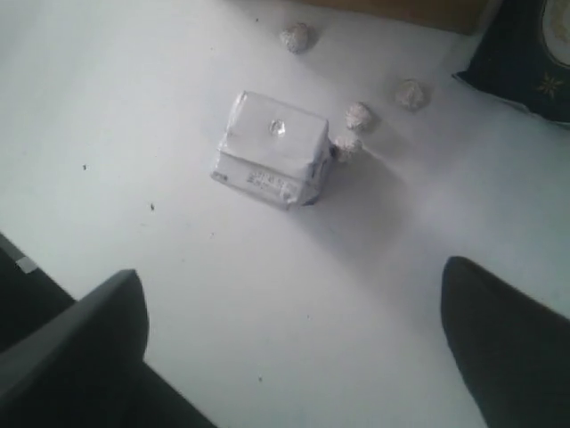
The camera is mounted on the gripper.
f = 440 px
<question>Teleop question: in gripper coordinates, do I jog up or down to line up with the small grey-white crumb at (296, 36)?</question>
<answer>up</answer>
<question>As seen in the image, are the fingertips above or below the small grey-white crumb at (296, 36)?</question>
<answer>below</answer>
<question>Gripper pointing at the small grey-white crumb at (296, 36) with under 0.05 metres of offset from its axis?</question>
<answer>nope</answer>
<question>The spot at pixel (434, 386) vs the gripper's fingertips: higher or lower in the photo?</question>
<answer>lower</answer>
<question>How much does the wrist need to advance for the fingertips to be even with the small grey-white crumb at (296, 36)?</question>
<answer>22.6 centimetres</answer>
